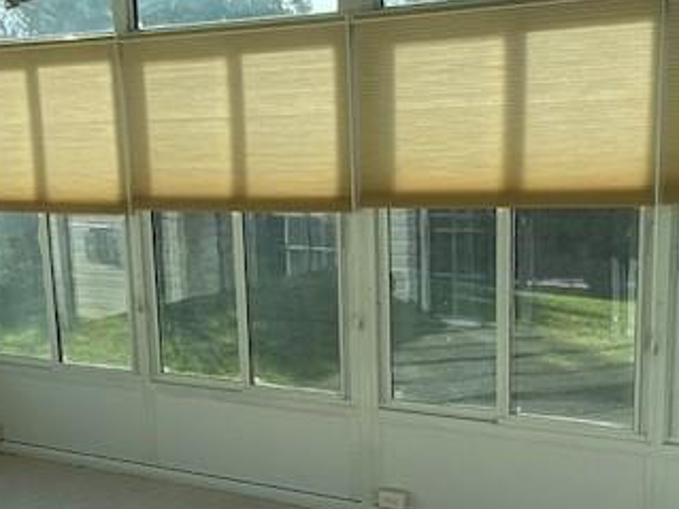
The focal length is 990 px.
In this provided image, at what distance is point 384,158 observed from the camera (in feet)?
13.6

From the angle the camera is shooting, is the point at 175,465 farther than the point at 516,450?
Yes

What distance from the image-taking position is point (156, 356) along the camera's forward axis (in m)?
5.05

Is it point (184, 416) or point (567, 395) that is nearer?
point (567, 395)

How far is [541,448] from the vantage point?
4.02 meters

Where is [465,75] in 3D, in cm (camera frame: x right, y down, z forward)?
(49, -70, 395)

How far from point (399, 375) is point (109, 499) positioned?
1.59 meters

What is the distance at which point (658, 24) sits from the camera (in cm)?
359

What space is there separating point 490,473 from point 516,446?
173 mm

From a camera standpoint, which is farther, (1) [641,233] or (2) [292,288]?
(2) [292,288]

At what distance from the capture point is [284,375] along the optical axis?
467 cm

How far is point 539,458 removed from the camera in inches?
159

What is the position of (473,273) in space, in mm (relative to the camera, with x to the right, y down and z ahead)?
(560, 83, 4138)

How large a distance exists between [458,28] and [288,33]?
0.77 metres

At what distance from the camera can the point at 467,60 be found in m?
3.94

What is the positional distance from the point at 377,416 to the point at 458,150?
1244 millimetres

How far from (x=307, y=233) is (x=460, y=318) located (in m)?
0.81

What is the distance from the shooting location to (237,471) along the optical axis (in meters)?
4.81

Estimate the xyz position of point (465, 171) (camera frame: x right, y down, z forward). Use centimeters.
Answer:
(50, -33, 398)

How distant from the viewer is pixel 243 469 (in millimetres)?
4785

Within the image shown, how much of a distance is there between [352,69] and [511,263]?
104 centimetres
